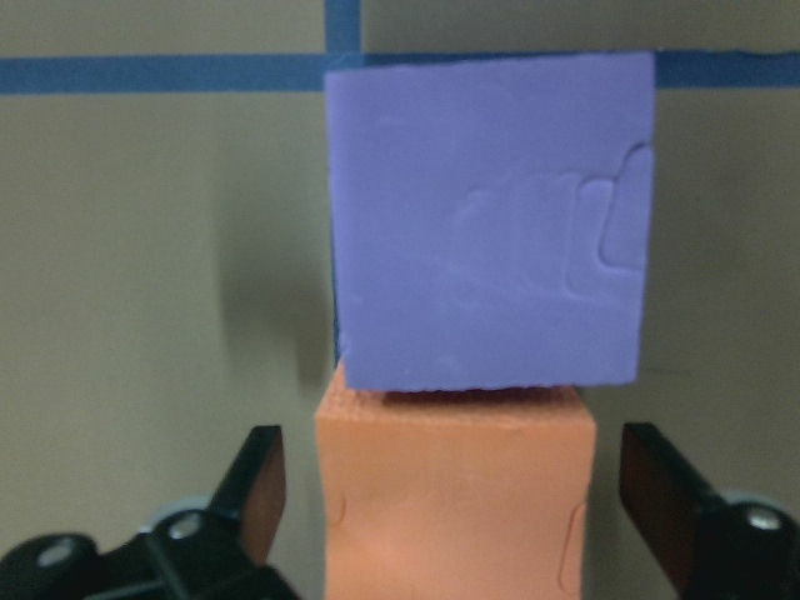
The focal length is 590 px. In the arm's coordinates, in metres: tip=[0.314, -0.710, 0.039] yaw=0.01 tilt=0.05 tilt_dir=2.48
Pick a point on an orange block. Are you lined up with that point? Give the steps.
Orange block: pixel (456, 500)
Spot straight below the gripper: (452, 439)
Error right in the image ≈ 0.001 m
Error up in the image ≈ 0.001 m
Image right, in the arm's axes = (cos(yaw), sin(yaw)) = (cos(0.01), sin(0.01)) = (1.000, 0.010)
Image up, in the arm's axes = (-sin(yaw), cos(yaw)) = (-0.010, 1.000)
Move = error right · image right + error up · image up = 0.001 · (1.000, 0.010) + 0.001 · (-0.010, 1.000) = (0.001, 0.001) m
Goal = tip + move = (0.314, -0.710) + (0.001, 0.001) = (0.315, -0.709) m
Distance to move = √(0.001² + 0.001²) = 0.001 m
Lined up (within 0.02 m)? 0.001 < 0.02, so yes
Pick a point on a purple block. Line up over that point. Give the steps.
Purple block: pixel (494, 225)
Spot straight below the gripper: (452, 439)
Error right in the image ≈ 0.008 m
Error up in the image ≈ 0.060 m
Image right, in the arm's axes = (cos(yaw), sin(yaw)) = (cos(0.01), sin(0.01)) = (1.000, 0.010)
Image up, in the arm's axes = (-sin(yaw), cos(yaw)) = (-0.010, 1.000)
Move = error right · image right + error up · image up = 0.008 · (1.000, 0.010) + 0.060 · (-0.010, 1.000) = (0.007, 0.060) m
Goal = tip + move = (0.314, -0.710) + (0.007, 0.060) = (0.321, -0.650) m
Distance to move = √(0.007² + 0.060²) = 0.060 m
Lined up to begin with (within 0.02 m)? 0.060 ≥ 0.02, so no
